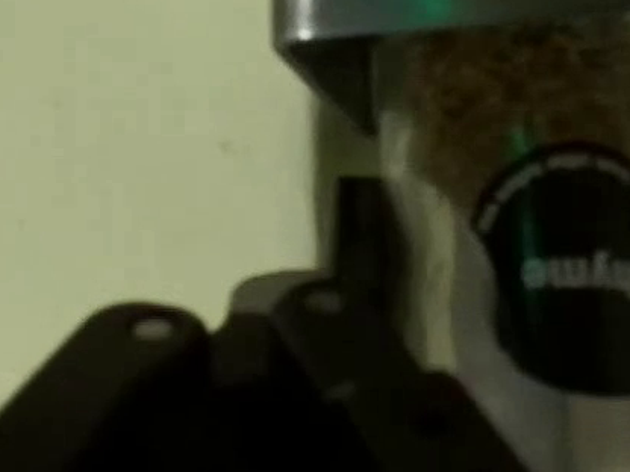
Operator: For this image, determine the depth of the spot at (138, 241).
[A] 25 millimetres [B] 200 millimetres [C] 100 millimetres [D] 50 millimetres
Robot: [B] 200 millimetres
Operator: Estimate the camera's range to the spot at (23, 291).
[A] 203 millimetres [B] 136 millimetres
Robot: [A] 203 millimetres
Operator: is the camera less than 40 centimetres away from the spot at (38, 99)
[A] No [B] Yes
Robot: [B] Yes
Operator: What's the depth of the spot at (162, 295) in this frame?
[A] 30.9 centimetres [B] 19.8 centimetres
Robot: [B] 19.8 centimetres
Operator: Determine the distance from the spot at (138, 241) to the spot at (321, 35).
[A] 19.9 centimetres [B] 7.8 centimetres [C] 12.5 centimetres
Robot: [B] 7.8 centimetres
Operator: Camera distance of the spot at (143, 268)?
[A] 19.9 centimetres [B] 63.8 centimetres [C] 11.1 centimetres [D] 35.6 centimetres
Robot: [A] 19.9 centimetres
